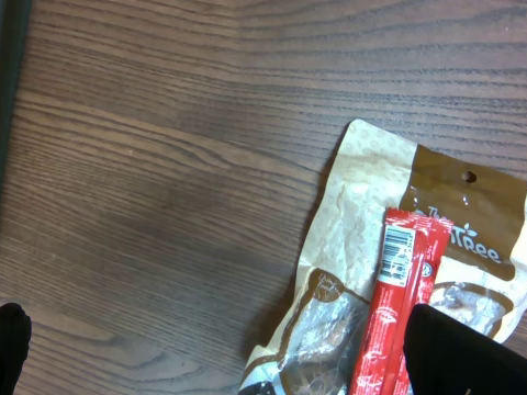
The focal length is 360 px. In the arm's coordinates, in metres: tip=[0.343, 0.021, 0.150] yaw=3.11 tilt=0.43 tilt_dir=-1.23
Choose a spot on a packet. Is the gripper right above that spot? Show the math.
Packet: at (499, 273)
Spot straight below the gripper: (246, 234)
Gap right in the image ~ 0.148 m
Gap up in the image ~ -0.014 m
Image right, in the arm's axes = (cos(yaw), sin(yaw)) = (cos(3.11), sin(3.11)) = (-1.000, 0.032)
Image up, in the arm's axes = (-sin(yaw), cos(yaw)) = (-0.032, -1.000)
Move = gap right * image right + gap up * image up = 0.148 * (-1.000, 0.032) + (-0.014) * (-0.032, -1.000) = (-0.148, 0.019) m
New position = tip + move = (0.343, 0.021) + (-0.148, 0.019) = (0.195, 0.040) m
Distance to move = sqrt((-0.148)**2 + 0.019**2) = 0.149 m
Lined up (within 0.02 m)? 0.149 >= 0.02, so no
